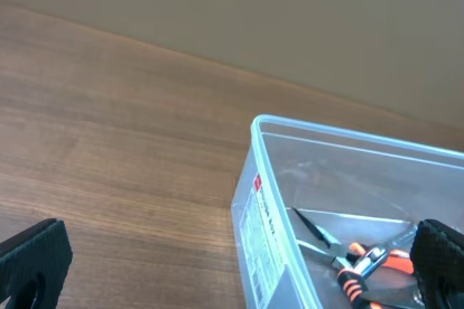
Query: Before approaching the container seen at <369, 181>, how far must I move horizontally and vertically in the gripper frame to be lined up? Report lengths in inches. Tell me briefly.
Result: Move the gripper 5.1 in right and 6.3 in down.
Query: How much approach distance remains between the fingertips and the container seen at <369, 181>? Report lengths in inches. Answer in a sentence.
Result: The remaining forward travel before the fingers are even with the container seen at <369, 181> is 9.1 in.
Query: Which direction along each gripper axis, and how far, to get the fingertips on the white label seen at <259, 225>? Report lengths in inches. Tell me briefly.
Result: It's 0.4 in right, 4.5 in down and 4.8 in forward.
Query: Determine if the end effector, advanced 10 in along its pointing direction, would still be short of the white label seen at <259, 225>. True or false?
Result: False
